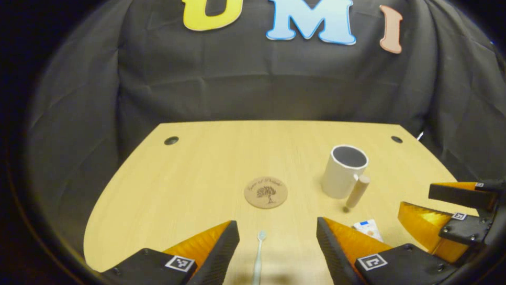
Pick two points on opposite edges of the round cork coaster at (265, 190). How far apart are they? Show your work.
True size ~ 9.3 cm
Opposite edges: (244, 192), (287, 192)
Size in the image = 287 - 244 = 43 px
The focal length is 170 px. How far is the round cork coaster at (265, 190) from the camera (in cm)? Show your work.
Depth = focal length * true size / size in the image = 170 * 9.3 / 43 = 36.8 cm
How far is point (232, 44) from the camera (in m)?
0.60
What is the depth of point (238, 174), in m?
0.41
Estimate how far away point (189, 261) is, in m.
0.06
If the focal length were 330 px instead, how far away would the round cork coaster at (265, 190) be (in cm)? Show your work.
Depth = focal length * true size / size in the image = 330 * 9.3 / 43 = 71.4 cm
